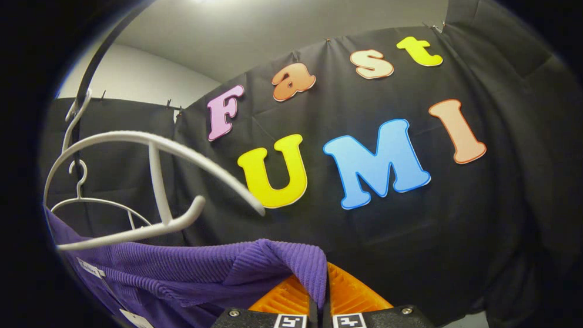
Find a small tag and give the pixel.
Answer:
(136, 320)

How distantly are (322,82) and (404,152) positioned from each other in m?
0.498

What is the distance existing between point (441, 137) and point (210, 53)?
8.649 feet

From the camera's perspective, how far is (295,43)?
2074 mm

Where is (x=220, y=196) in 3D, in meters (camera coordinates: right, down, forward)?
(-0.340, 0.167, 0.839)

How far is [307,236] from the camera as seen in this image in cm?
65.6

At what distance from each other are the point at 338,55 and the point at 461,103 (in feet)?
2.081

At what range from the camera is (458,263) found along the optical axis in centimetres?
38.5

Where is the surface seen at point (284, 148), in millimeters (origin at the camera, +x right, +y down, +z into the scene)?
(-31, -73, 779)

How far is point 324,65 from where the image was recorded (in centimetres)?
80.3

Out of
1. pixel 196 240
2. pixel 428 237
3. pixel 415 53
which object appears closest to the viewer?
pixel 428 237

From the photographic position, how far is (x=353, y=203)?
61.8cm

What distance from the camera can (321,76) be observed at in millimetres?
791

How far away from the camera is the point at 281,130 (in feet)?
2.628

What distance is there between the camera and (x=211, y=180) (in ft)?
2.902

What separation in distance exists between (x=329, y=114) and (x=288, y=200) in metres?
0.423

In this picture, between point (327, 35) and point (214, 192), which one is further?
point (327, 35)
